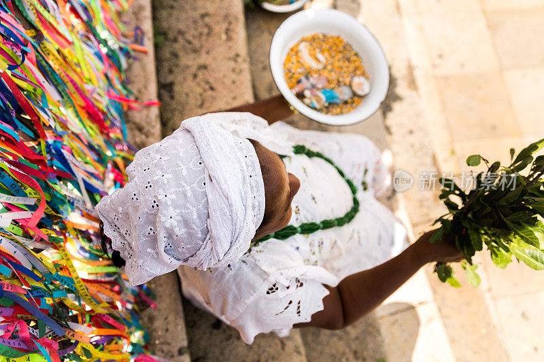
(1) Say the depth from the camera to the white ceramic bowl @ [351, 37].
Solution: The depth is 139.1 cm.
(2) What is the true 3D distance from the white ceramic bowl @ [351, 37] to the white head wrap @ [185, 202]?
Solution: About 80.2 cm apart.
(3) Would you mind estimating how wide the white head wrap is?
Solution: Best guess: 24.4 cm.
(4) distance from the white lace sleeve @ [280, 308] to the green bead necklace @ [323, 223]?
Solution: Around 24.5 cm, point to point.
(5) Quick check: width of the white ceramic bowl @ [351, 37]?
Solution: Roughly 28.6 cm.
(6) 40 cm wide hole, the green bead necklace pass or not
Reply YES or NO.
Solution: YES.
